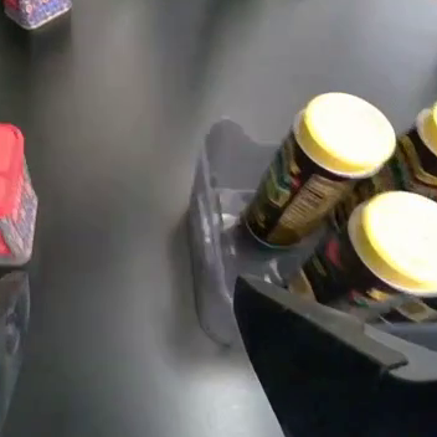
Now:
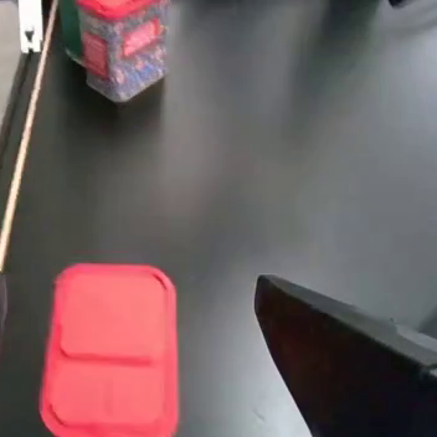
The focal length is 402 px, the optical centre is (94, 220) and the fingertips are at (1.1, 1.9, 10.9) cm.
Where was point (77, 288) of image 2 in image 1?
out of view
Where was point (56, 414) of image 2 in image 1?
out of view
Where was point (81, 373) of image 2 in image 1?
out of view
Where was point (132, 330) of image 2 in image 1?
out of view
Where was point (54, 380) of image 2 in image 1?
out of view
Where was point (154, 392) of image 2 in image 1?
[0, 188]
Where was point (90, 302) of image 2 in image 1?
out of view
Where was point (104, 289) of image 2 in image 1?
out of view
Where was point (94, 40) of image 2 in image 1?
out of view
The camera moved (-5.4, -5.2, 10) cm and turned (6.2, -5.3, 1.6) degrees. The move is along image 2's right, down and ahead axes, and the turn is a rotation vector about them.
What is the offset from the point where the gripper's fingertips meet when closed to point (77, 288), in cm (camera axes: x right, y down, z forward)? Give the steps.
Match in image 1: out of view, so can't triangulate
Estimated depth: about 16.3 cm
Right of the camera = (x - centre x) * depth / focal length = (77 - 94) * 16.3 / 402 = -0.7 cm
Down from the camera = (y - centre y) * depth / focal length = (288 - 220) * 16.3 / 402 = 2.8 cm
From the fingertips = (right, down, depth) - fingertips = (-0.7, 2.8, 16.3) - (1.1, 1.9, 10.9) = (-1.8, 0.9, 5.4) cm
Is that point where the fingertips would close? no
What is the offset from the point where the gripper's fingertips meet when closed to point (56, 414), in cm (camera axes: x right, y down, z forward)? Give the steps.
Match in image 1: out of view, so can't triangulate
Estimated depth: about 13.7 cm
Right of the camera = (x - centre x) * depth / focal length = (56 - 94) * 13.7 / 402 = -1.3 cm
Down from the camera = (y - centre y) * depth / focal length = (414 - 220) * 13.7 / 402 = 6.6 cm
From the fingertips = (right, down, depth) - fingertips = (-1.3, 6.6, 13.7) - (1.1, 1.9, 10.9) = (-2.4, 4.7, 2.8) cm
Is that point where the fingertips would close? no
